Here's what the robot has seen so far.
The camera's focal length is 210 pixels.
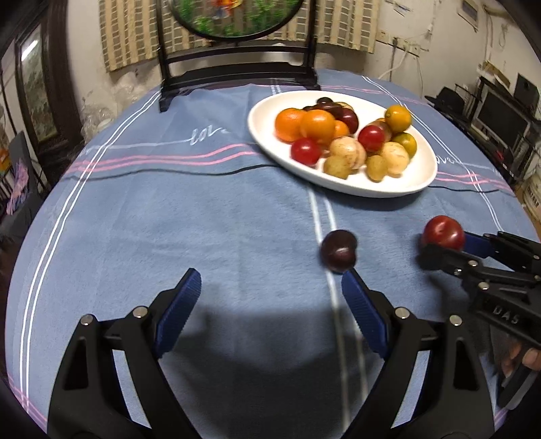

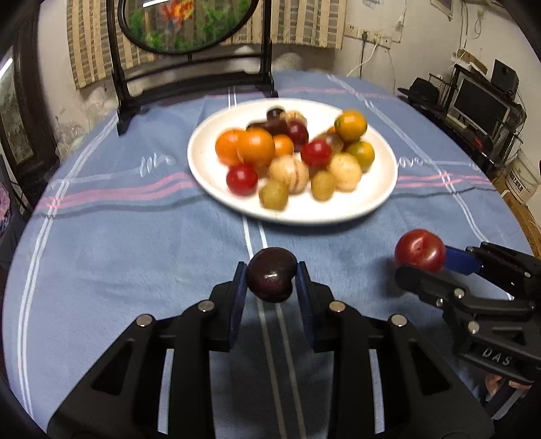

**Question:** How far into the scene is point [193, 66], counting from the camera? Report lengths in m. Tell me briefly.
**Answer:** Maybe 0.809 metres.

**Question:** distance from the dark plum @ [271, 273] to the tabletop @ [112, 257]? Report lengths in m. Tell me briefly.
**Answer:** ~0.166 metres

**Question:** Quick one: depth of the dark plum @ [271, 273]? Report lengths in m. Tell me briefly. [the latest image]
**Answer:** About 0.105 metres.

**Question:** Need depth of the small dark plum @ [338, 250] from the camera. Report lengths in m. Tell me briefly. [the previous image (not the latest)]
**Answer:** Maybe 0.136 metres.

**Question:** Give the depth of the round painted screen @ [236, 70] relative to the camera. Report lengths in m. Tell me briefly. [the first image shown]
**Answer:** That's 0.391 metres.

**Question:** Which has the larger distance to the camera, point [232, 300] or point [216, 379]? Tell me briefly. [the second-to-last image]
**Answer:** Point [232, 300] is the farther one.

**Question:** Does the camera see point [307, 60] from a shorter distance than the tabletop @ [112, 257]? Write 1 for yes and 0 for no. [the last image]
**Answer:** 0

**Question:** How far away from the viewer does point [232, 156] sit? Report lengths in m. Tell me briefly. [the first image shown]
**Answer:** It's 0.218 metres away.

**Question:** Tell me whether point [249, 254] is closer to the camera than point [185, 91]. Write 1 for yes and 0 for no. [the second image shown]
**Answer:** 1

